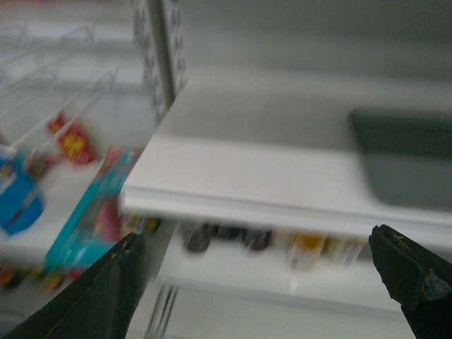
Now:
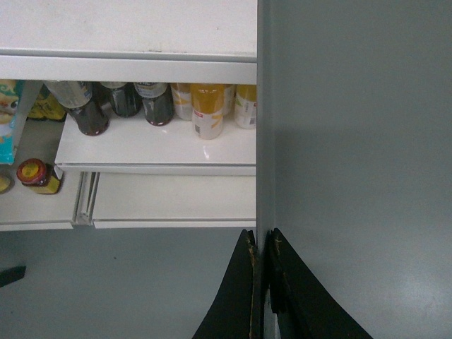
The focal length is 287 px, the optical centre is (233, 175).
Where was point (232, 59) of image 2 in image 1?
[366, 217]
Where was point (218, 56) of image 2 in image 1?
[354, 213]
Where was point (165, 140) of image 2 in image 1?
[259, 266]
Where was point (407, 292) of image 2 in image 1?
out of view
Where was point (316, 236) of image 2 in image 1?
out of view
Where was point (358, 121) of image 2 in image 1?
out of view
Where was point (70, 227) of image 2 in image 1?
[141, 338]
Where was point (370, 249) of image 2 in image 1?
out of view
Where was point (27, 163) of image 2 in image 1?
hidden
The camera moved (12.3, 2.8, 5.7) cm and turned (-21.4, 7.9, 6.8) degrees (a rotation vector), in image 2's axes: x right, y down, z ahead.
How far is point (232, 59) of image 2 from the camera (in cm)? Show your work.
In image 1: (366, 217)
Lens distortion: small
Corrected for the turn = (366, 217) rotated by (21.4, -7.9, -6.8) degrees = (320, 96)
Parallax in x = 320 - 232 = 88 px
Pixels from centre = 320 - 233 = 87 px
Depth = (focal length * move right - pixels from centre * move ahead) / parallax = (287 * 12.3 - 87 * 5.7) / 88 = (3530.1 - 495.9) / 88 = 3034.2 / 88 = 34.5 cm
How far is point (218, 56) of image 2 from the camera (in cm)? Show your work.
In image 1: (354, 213)
Lens distortion: small
Corrected for the turn = (354, 213) rotated by (21.4, -7.9, -6.8) degrees = (309, 93)
Parallax in x = 309 - 218 = 91 px
Pixels from centre = 309 - 233 = 76 px
Depth = (focal length * move right - pixels from centre * move ahead) / parallax = (287 * 12.3 - 76 * 5.7) / 91 = (3530.1 - 433.2) / 91 = 3096.9 / 91 = 34.0 cm
